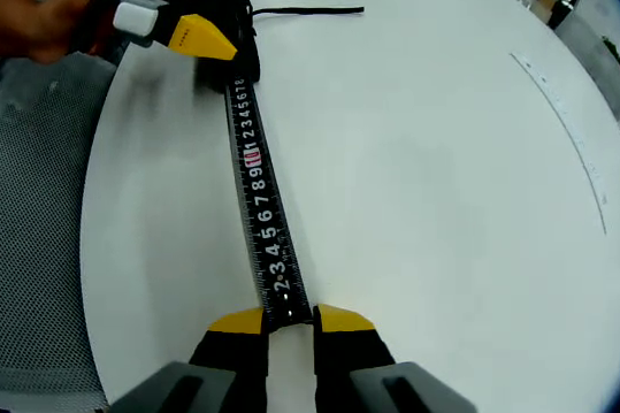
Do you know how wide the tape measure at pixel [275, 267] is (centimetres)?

Roughly 2.5 centimetres.

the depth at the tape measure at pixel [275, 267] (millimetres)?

Roughly 125 millimetres.

